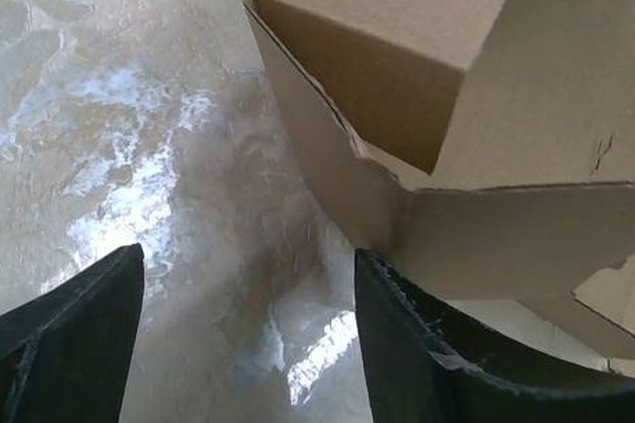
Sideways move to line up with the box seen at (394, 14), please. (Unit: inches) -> 1.3 inches to the right
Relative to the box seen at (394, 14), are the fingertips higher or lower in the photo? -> lower
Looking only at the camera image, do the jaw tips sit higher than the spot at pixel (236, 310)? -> yes
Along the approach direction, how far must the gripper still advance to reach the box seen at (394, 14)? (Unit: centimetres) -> about 1.8 centimetres
